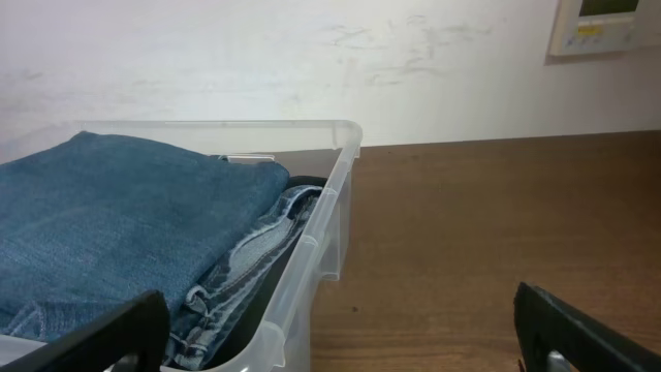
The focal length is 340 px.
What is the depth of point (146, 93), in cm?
59.3
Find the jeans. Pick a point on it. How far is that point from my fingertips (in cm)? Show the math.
Where the fingertips would meet: pixel (326, 308), depth ≈ 9.5 cm
Jeans: pixel (221, 295), depth ≈ 20.5 cm
Ahead = object depth − fingertip depth = 20.5 − 9.5 = 11.0 cm
Right of the fingertips ≈ -6.5 cm
Down from the fingertips ≈ 3.3 cm
Total distance = √(ahead² + right² + down²) = √(11.0² + (-6.5)² + 3.3²) = 13.2 cm
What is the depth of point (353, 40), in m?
0.535
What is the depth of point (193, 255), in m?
0.205
